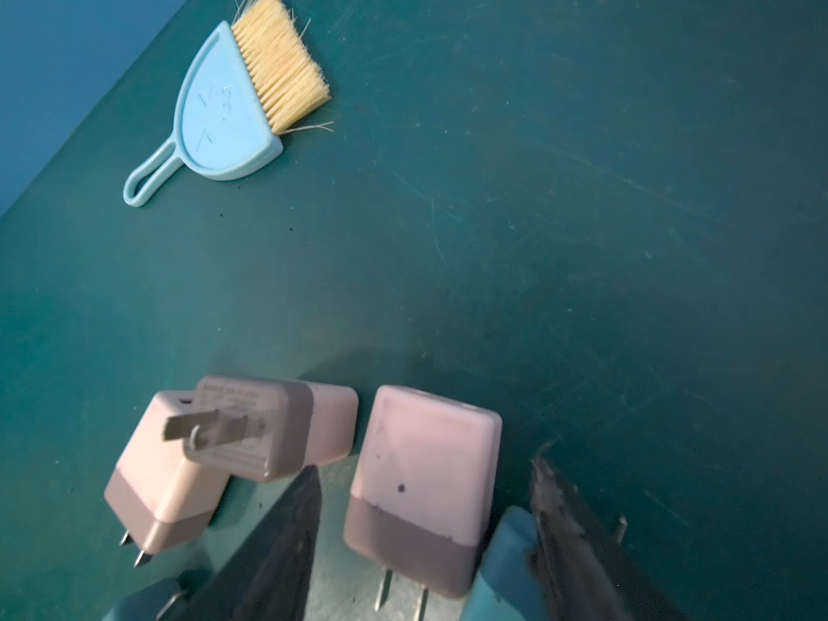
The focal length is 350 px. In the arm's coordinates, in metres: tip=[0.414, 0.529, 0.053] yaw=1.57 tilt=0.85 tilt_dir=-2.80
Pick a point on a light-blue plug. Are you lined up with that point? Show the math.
Light-blue plug: at (505, 565)
Going straight down, the gripper lands at: (419, 493)
Gap right in the image ≈ 0.021 m
Gap up in the image ≈ -0.015 m
Image right, in the arm's axes = (cos(yaw), sin(yaw)) = (cos(1.57), sin(1.57)) = (0.001, 1.000)
Image up, in the arm's axes = (-sin(yaw), cos(yaw)) = (-1.000, 0.001)
Move = gap right · image right + gap up · image up = 0.021 · (0.001, 1.000) + (-0.015) · (-1.000, 0.001) = (0.015, 0.021) m
Goal = tip + move = (0.414, 0.529) + (0.015, 0.021) = (0.429, 0.550) m
Distance to move = √(0.015² + 0.021²) = 0.026 m
Lined up (within 0.02 m)? 0.026 ≥ 0.02, so no
